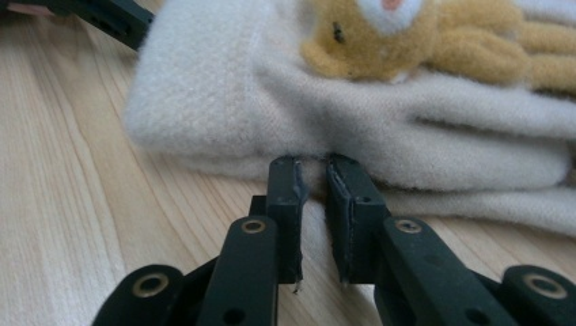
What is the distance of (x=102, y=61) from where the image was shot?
6.59 inches

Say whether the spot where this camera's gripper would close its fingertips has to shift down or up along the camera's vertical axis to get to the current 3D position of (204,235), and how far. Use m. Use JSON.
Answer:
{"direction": "down", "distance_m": 0.022}

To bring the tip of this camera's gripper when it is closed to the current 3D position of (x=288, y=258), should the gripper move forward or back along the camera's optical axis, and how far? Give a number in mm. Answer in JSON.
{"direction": "back", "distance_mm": 37}

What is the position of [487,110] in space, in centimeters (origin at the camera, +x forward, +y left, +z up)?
(9.9, -6.7, 1.7)

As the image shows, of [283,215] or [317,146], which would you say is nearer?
[283,215]

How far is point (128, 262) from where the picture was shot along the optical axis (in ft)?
0.37

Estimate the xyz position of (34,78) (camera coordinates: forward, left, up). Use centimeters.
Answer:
(16.3, 14.1, 4.7)

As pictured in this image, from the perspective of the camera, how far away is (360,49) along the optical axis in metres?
0.10

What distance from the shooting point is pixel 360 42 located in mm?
101

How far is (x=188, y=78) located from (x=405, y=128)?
83 mm

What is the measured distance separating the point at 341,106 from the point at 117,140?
0.358 ft

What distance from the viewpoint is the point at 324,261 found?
0.321 ft

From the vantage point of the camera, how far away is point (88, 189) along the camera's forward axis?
12.9 centimetres

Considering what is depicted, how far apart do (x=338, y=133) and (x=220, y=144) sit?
0.128 ft

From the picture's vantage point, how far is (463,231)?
3.81 inches

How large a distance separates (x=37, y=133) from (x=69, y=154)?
0.080 feet

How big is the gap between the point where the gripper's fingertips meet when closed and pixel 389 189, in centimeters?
2.9

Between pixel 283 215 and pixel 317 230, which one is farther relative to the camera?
pixel 317 230

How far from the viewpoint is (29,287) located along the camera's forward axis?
0.11 meters

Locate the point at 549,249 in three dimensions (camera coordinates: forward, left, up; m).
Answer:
(0.104, -0.093, -0.031)

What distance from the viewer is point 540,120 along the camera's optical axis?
99mm

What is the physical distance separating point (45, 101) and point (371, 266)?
180 millimetres

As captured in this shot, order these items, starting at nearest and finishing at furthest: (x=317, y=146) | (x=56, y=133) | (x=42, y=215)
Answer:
1. (x=317, y=146)
2. (x=42, y=215)
3. (x=56, y=133)

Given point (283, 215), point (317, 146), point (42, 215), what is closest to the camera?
point (283, 215)

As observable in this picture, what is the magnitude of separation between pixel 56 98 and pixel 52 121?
15 mm

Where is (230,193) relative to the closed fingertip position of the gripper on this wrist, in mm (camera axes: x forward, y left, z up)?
(3, 31, -6)
